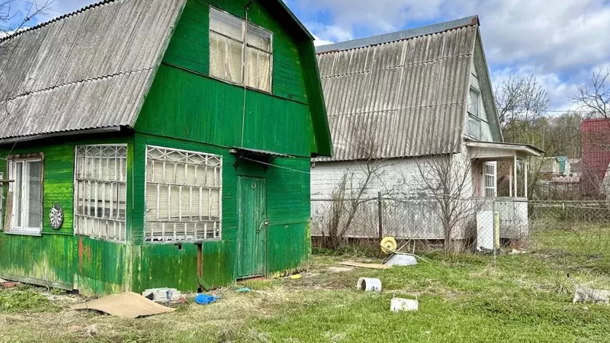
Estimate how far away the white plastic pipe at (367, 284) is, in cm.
905.9
